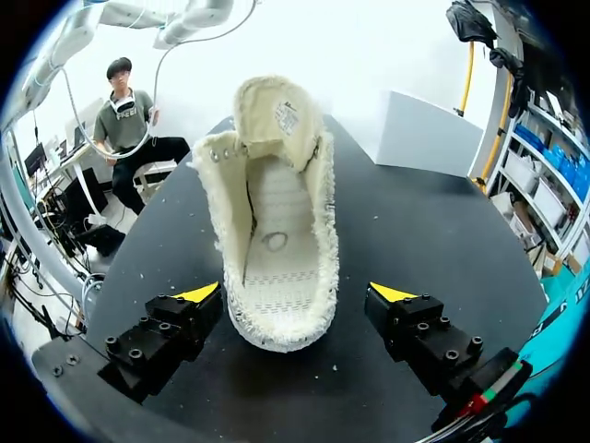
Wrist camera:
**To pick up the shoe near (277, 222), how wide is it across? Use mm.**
Approximately 78 millimeters.

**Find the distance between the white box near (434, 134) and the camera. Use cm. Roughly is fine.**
Approximately 28 centimeters.

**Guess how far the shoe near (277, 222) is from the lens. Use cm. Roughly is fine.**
Approximately 19 centimeters.

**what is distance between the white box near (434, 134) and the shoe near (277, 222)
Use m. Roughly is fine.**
Approximately 0.34 meters.

